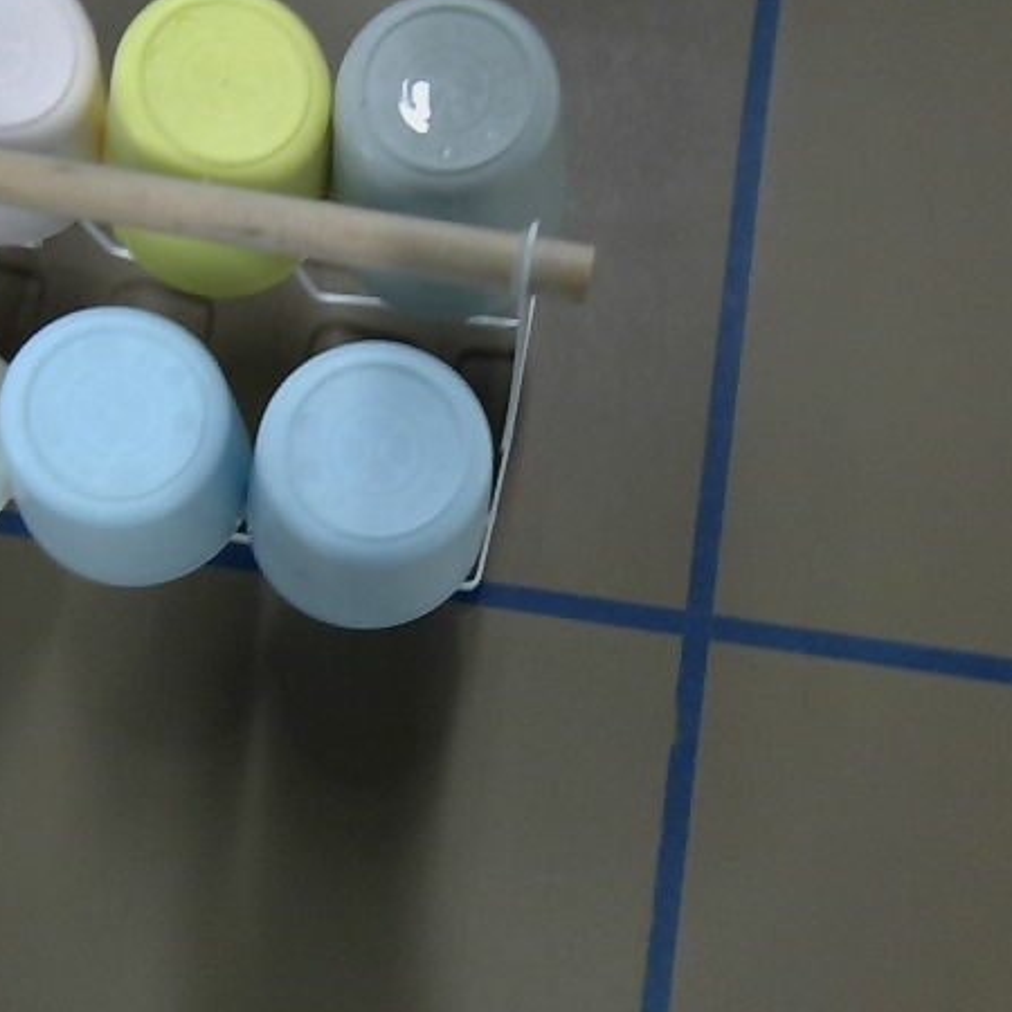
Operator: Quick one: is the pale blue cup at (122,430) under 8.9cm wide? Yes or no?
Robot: Yes.
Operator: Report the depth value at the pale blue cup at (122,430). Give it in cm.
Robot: That's 26.1cm.
